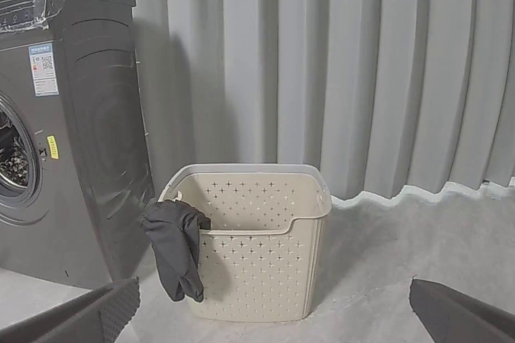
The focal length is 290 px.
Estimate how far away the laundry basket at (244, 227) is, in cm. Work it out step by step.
Physical size ≈ 42.1 cm
Edge pixels: (243, 321), (245, 164)
Apparent size = √((245 − 243)² + (321 − 164)²) = 157 px
Distance = focal length × physical size / apparent size = 290 × 42.1 / 157 = 77.8 cm
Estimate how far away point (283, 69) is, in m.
1.079
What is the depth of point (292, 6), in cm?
98.7
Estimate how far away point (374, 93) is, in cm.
111.5
